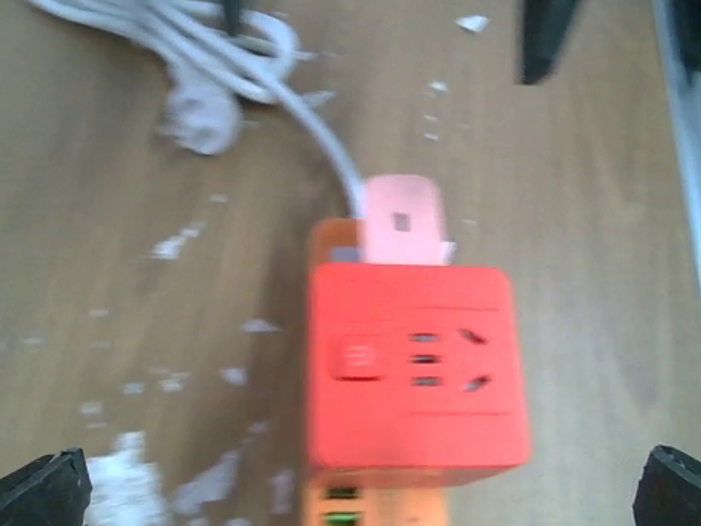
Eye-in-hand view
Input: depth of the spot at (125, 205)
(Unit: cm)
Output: 28.3 cm from the camera.
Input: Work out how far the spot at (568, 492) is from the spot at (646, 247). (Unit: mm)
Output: About 134 mm.
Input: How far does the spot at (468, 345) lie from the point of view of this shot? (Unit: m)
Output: About 0.165 m.
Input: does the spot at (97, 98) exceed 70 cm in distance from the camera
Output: No.
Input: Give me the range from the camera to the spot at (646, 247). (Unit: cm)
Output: The spot at (646, 247) sits about 29.7 cm away.
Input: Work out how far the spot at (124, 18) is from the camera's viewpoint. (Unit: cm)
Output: Somewhere near 32.1 cm.
